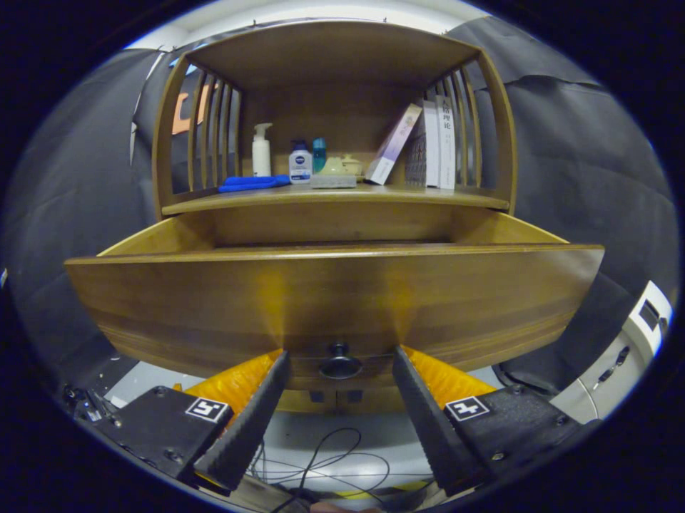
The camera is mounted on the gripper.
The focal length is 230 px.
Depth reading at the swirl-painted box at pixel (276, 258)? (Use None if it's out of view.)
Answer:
None
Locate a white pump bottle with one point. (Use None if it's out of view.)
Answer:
(262, 149)
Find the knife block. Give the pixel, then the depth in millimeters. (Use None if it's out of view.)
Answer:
None
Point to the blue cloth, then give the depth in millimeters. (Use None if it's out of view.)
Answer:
(252, 182), 467 mm
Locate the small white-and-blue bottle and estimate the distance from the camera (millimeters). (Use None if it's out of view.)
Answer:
(300, 164), 557 mm
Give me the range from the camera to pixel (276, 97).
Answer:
495 mm
